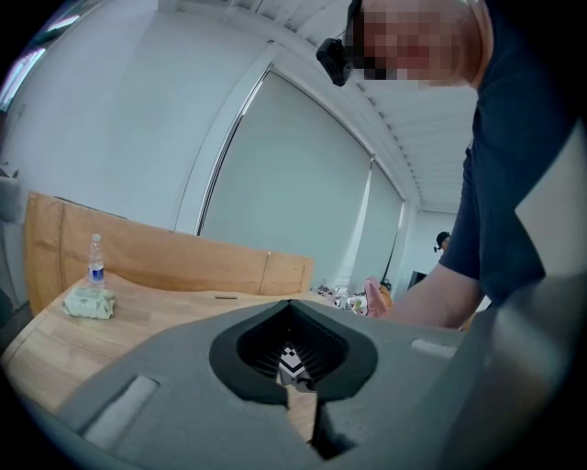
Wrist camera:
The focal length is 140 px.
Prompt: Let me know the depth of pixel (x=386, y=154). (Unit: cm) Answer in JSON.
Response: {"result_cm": 188.9}

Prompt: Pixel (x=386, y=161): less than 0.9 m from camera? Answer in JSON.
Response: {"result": false}

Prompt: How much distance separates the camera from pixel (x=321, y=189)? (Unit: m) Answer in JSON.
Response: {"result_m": 1.362}

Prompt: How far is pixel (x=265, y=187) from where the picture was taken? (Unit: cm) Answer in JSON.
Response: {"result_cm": 102.4}

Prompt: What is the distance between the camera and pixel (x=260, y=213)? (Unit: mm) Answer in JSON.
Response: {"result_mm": 1029}

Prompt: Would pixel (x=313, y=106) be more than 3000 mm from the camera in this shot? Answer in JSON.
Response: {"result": false}

